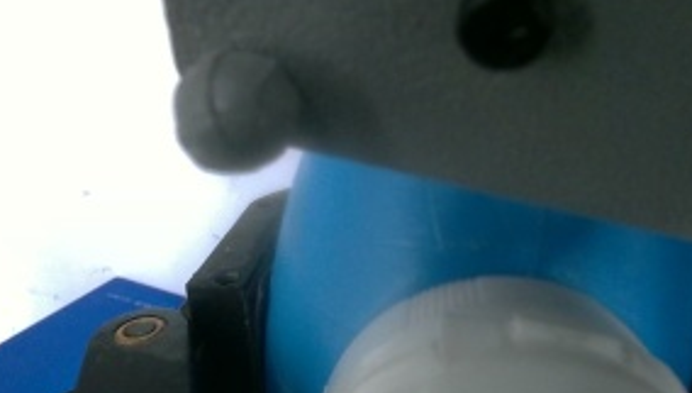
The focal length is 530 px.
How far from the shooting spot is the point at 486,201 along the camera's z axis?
6.7cm

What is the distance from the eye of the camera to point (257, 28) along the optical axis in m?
0.053

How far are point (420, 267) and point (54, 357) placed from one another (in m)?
0.320

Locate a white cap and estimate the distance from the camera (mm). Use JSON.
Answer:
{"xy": [520, 384], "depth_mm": 50}

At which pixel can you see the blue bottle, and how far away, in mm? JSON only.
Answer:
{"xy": [471, 264], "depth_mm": 67}

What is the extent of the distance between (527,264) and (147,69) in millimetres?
357

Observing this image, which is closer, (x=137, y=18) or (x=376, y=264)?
(x=376, y=264)

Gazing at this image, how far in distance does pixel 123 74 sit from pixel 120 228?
11.3 centimetres

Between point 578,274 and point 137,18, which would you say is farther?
point 137,18

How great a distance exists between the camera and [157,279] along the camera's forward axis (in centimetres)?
41.5

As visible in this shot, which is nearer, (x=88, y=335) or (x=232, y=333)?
(x=232, y=333)

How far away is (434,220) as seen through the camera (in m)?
0.068

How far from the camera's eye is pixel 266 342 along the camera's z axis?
8.2 centimetres

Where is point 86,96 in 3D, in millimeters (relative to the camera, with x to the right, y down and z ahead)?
(-180, -70, 388)

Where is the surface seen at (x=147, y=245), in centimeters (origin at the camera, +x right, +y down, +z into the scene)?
(-14.6, 3.6, 40.9)

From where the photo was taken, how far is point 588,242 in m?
0.067

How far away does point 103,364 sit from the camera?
6.8 cm

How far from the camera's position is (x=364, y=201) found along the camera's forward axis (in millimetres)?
72

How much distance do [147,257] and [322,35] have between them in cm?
39.1
